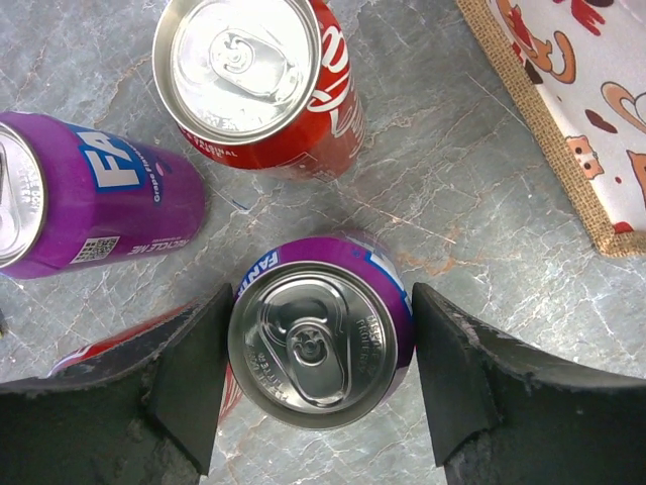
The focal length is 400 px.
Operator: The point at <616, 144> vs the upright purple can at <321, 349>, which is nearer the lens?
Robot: the upright purple can at <321, 349>
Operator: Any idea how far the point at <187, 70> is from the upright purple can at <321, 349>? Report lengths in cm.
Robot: 9.5cm
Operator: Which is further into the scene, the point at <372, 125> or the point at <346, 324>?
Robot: the point at <372, 125>
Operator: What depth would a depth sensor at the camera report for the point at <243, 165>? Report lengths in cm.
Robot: 13.3cm
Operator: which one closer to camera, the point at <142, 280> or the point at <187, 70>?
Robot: the point at <187, 70>
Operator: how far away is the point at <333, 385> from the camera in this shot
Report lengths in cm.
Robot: 11.8cm
